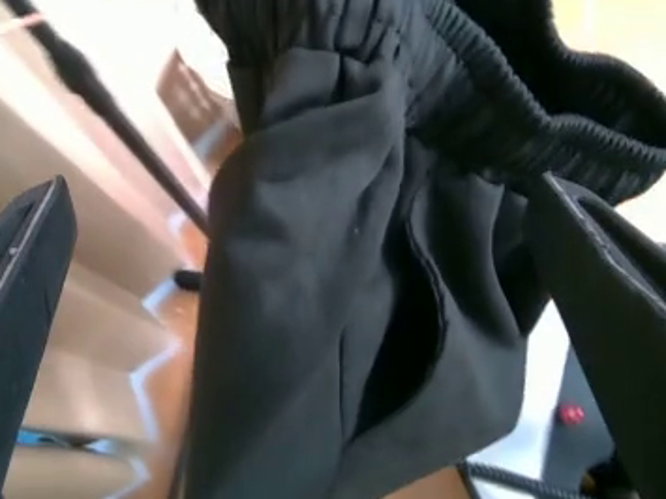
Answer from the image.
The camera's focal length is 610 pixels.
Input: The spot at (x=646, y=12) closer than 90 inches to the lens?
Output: Yes
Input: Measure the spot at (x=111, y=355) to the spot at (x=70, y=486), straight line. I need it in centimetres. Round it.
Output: 24
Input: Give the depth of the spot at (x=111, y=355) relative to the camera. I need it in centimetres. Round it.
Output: 109
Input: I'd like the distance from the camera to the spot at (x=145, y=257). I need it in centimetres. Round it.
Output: 115
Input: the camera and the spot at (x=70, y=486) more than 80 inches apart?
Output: No
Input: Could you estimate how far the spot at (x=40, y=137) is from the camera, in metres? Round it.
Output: 0.82
